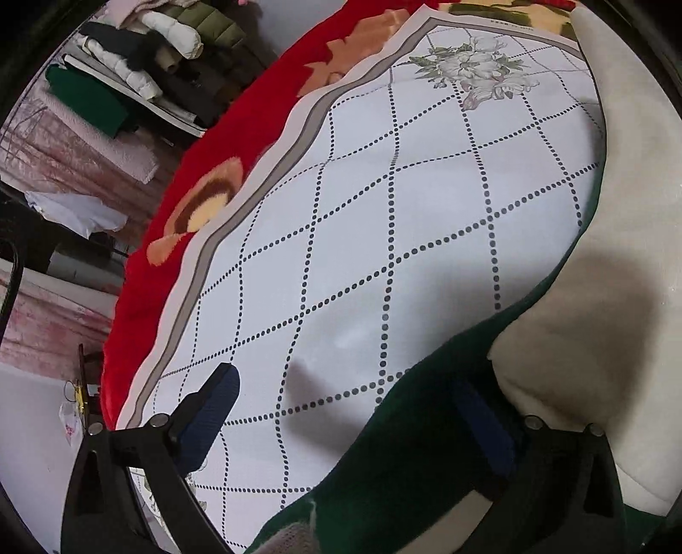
| estimated 3D distance, the white sheet near (384, 205) to pixel (348, 117) | 10.4 cm |
| the white sheet near (384, 205) camera depth | 14.6 cm |
| farthest of pixel (237, 188) and pixel (348, 117) | pixel (237, 188) |
| viewer distance to pixel (563, 239) | 9.6 cm |
| farther from lens, pixel (194, 151) or pixel (354, 386) | pixel (194, 151) |
